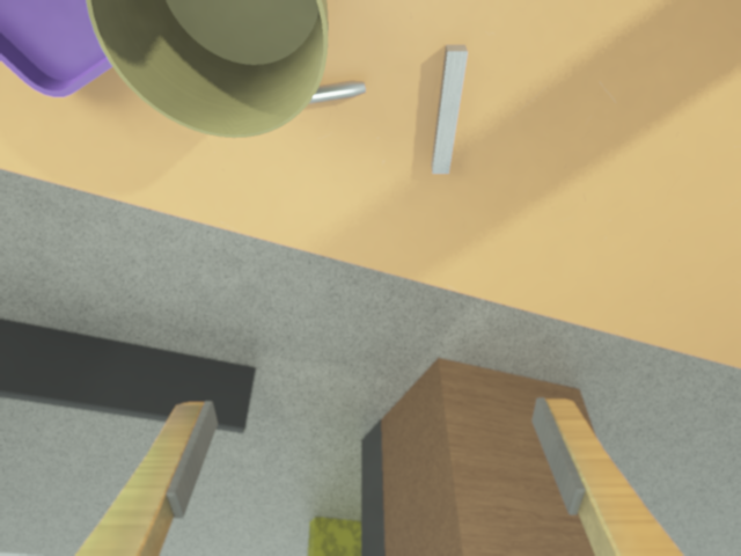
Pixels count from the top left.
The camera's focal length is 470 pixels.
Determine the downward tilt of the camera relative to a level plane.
~42°
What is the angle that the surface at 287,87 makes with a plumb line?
~4°
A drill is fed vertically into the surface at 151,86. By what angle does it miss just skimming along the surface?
~2°
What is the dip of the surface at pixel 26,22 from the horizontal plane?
~0°
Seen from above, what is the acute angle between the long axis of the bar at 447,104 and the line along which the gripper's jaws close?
~89°
